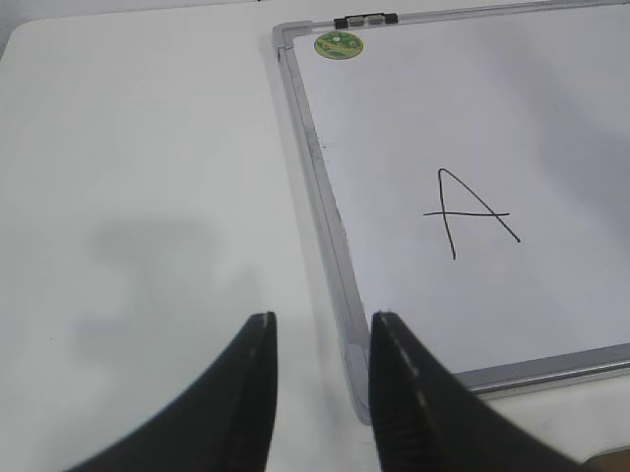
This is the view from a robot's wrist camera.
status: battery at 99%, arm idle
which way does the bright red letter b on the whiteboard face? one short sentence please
the letter on the whiteboard is actually a black a, not a red b.

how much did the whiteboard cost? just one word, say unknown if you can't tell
unknown

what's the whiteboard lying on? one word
table

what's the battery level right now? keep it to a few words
it's at 99%

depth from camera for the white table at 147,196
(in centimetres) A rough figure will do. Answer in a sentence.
It's roughly 42 cm from the lens.

